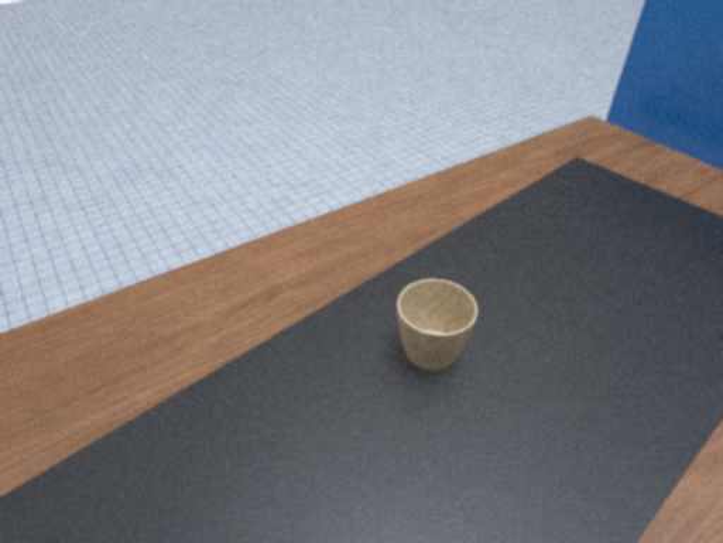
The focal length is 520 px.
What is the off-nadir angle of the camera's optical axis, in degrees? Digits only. 49
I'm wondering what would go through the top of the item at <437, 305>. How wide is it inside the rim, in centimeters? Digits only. 5.2
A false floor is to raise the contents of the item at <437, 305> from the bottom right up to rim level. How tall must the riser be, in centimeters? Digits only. 4.4
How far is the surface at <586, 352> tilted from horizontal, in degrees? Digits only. 0
